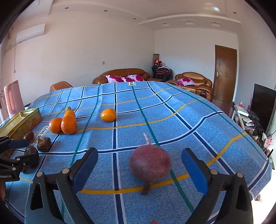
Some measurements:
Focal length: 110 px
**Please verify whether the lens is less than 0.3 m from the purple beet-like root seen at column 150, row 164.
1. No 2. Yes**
2.

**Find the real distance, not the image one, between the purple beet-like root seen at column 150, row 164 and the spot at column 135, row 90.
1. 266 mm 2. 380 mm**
2.

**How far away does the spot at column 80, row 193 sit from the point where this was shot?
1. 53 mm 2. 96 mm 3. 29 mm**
2.

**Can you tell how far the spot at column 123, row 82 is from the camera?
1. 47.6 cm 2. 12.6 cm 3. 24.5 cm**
1.

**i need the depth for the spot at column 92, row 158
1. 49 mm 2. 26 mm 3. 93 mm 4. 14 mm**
3.

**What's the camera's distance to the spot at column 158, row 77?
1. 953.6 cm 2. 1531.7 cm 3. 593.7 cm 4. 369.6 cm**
4.

